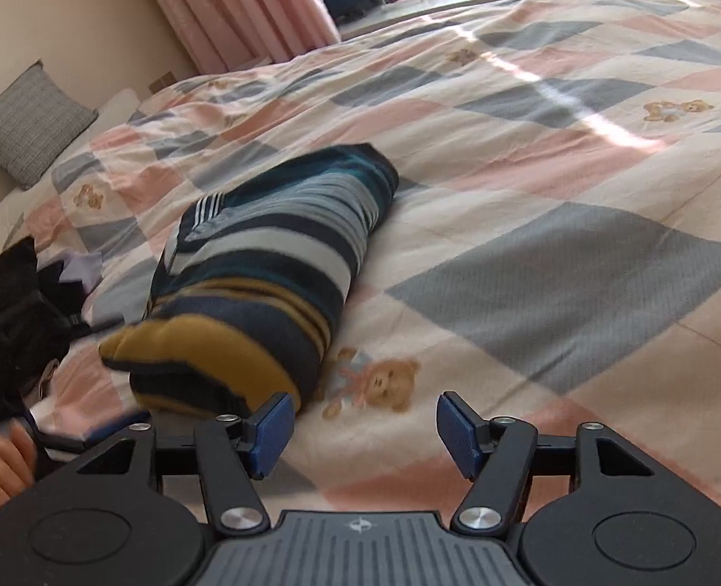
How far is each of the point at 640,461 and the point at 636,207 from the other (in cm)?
19.8

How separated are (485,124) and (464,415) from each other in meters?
0.364

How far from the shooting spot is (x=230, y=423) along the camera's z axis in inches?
3.61

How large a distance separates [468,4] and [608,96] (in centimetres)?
129.7

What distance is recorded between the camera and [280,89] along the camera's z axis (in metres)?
0.761

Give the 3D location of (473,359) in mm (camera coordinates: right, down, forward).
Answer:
(60, 35, 204)

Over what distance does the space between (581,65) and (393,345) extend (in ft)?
1.483

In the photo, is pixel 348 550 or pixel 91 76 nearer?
pixel 348 550

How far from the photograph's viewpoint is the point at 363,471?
0.615 ft

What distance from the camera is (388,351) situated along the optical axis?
0.761ft

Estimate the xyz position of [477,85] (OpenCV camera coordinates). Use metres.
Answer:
(0.145, -0.261, 0.440)

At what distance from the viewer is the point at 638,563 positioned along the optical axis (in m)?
0.038

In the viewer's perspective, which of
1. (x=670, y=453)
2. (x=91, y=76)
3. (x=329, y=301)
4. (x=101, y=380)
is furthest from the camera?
(x=91, y=76)

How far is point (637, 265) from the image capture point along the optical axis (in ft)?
0.594

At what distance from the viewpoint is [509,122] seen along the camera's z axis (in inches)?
14.57

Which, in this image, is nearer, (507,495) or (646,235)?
(507,495)

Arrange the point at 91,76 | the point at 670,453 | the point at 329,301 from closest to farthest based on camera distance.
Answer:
the point at 670,453 → the point at 329,301 → the point at 91,76

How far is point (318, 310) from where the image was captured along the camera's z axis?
25.2 cm

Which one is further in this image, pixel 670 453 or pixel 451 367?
pixel 451 367

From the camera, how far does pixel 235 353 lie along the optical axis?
23.3cm

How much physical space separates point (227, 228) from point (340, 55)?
27.17 inches

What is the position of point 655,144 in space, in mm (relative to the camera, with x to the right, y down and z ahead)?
(227, -118, 233)

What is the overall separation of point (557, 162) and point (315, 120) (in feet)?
1.327
